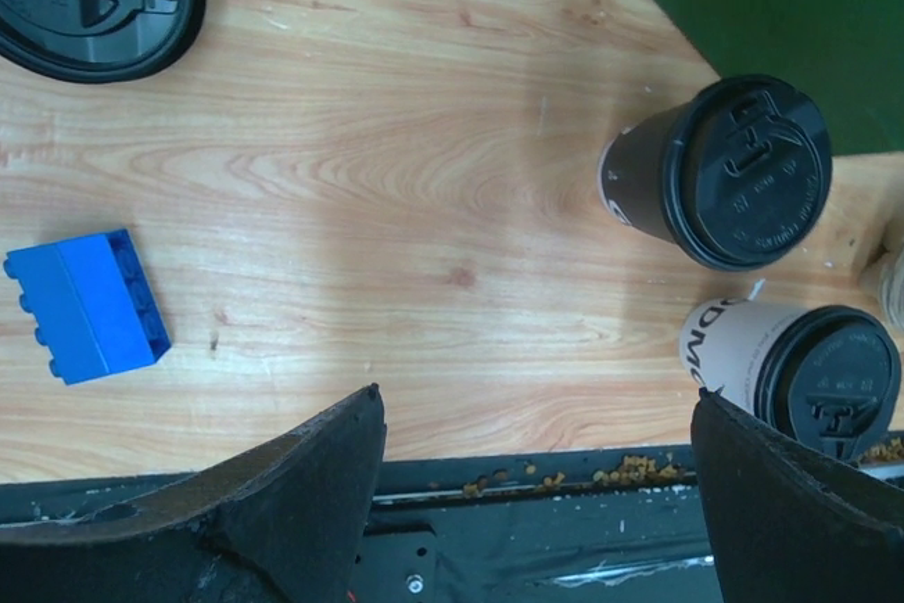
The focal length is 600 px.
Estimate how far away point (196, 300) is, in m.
0.31
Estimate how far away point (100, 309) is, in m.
0.27
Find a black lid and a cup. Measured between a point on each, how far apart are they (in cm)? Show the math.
Black lid: pixel (828, 384), depth: about 31.4 cm
Cup: pixel (799, 363), depth: about 30.5 cm
Difference in the image plane: about 2.2 cm
Depth difference = 31.4 - 30.5 = 0.9 cm
Distance = sqrt(difference in the image plane^2 + depth difference^2) = sqrt(2.2^2 + 0.9^2) = 2.4 cm
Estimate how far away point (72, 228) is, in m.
0.29
